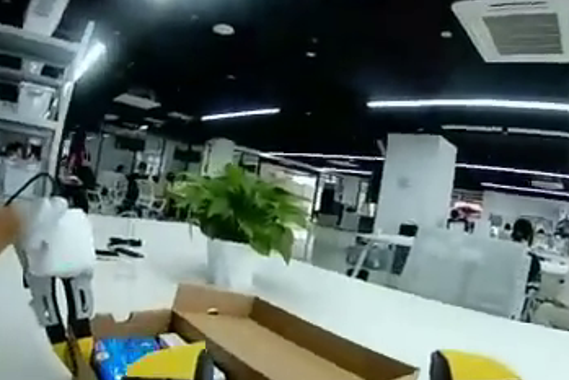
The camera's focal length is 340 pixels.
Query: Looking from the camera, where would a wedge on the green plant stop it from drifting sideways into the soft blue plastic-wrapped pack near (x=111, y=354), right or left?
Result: Left.
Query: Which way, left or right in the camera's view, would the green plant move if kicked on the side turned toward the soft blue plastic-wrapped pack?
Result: Right.
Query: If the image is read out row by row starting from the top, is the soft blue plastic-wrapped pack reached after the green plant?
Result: Yes.
